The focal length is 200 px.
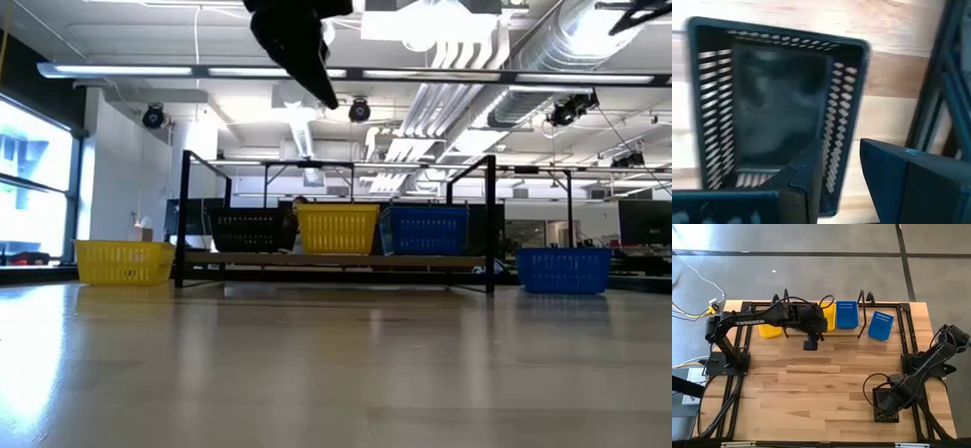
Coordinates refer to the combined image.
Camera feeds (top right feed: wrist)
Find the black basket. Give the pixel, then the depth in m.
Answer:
(773, 112), 0.199 m

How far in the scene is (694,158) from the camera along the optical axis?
203 mm

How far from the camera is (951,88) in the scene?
0.175 metres

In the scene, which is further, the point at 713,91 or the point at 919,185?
the point at 713,91

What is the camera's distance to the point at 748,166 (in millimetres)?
217

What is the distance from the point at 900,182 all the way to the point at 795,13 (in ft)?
0.515

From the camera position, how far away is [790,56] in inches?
7.16

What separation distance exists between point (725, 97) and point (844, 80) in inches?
4.10

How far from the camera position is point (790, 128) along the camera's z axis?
20.8 centimetres

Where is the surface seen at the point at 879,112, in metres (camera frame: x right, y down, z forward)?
(0.064, 0.000, 0.220)

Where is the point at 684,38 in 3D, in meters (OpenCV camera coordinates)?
(-0.112, -0.060, 0.163)

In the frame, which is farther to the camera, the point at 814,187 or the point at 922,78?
the point at 922,78

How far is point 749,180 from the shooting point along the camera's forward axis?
0.702 feet

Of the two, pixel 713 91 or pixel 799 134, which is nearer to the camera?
pixel 713 91

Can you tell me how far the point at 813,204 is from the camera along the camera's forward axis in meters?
0.068

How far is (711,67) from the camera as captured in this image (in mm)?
149

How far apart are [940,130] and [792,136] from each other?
167 millimetres

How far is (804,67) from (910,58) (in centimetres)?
10.7
